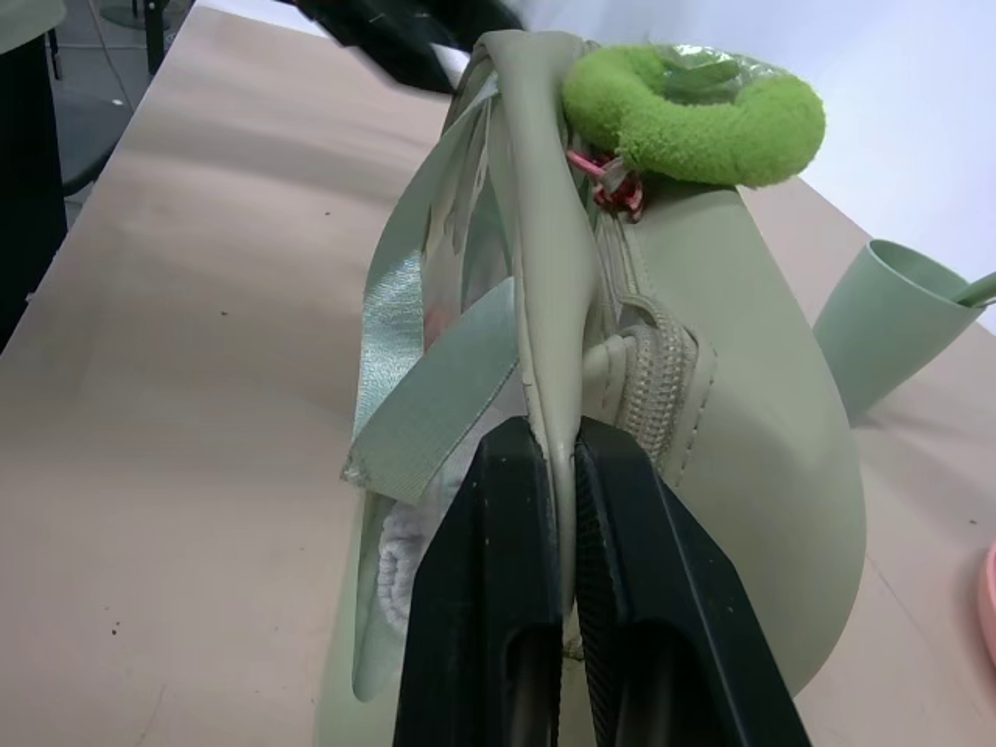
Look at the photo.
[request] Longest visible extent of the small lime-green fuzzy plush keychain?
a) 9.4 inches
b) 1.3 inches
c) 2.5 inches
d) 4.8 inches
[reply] c)
